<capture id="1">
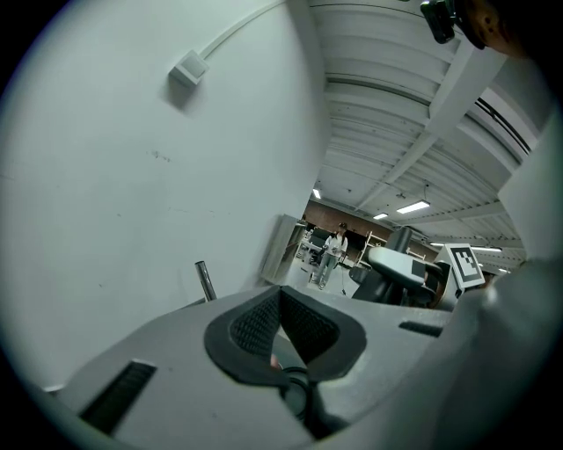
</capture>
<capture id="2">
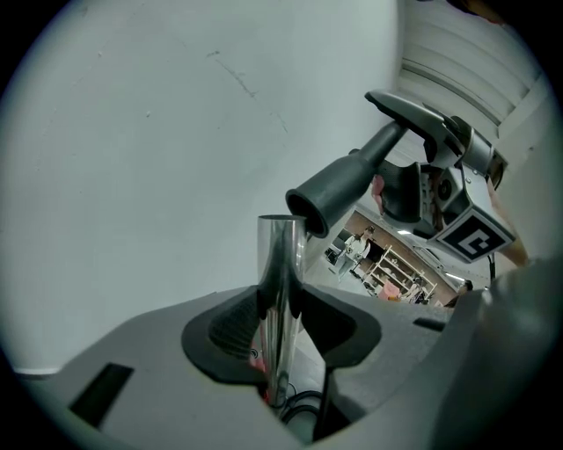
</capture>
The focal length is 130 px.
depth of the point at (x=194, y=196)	18.7cm
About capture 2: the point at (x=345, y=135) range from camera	47.6cm
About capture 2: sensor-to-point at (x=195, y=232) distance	22.6cm
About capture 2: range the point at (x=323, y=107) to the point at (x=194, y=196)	37.1cm
